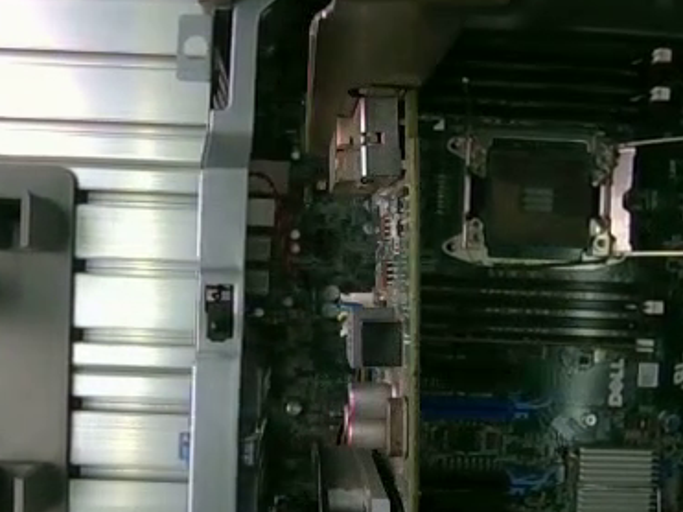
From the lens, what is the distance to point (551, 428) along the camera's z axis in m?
0.40

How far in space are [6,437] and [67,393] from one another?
0.141 ft

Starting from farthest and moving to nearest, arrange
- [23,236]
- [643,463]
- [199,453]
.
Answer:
[643,463], [23,236], [199,453]

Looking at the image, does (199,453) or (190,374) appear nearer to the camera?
(199,453)

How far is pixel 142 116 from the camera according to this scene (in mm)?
419

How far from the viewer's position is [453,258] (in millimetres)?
404

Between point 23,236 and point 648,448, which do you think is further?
point 648,448

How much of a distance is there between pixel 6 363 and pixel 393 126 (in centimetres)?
34.8

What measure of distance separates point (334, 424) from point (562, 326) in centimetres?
13.8

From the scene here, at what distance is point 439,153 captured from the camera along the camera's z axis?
1.336 feet

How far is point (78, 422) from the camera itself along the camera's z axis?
40.8 cm

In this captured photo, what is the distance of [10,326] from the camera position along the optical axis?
1.327 ft

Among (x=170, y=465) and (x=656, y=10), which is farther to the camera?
(x=170, y=465)

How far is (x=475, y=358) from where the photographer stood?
401mm

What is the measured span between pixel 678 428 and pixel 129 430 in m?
0.31

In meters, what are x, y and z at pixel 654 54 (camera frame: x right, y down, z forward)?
(0.168, -0.108, 0.403)

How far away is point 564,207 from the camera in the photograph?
0.41 metres

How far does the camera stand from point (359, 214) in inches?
15.84

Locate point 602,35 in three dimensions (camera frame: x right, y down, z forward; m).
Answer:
(0.144, -0.121, 0.412)

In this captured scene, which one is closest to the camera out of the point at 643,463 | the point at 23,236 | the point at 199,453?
the point at 199,453

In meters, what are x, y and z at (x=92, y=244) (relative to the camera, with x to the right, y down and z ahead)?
(-0.143, -0.007, 0.414)

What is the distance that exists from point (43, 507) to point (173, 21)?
0.936ft

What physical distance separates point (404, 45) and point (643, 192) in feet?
1.10
